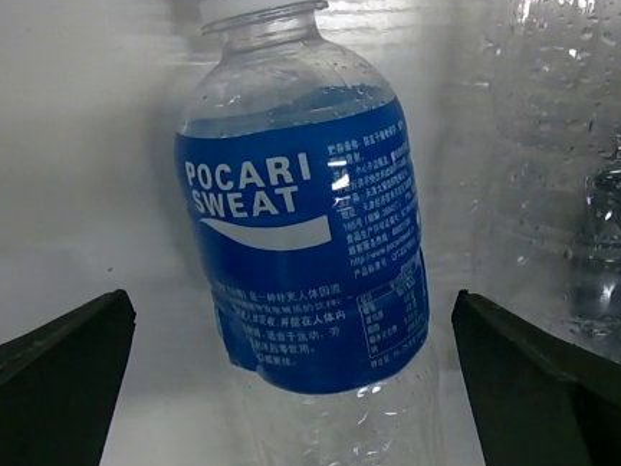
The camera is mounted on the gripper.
Camera distance of pixel (265,423)? Tell me briefly.
Answer: The camera is 216 mm from pixel (265,423).
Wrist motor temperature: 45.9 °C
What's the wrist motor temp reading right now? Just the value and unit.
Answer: 45.9 °C
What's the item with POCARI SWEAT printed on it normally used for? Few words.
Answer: Holding a drink
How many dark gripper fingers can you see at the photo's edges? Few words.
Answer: Two fingers
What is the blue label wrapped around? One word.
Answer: Bottle
What's the additional depth of pixel (595,35) compared with the blue-labelled bottle at pixel (311,262)? Tell me briefly.
Answer: My estimate is 71 mm.
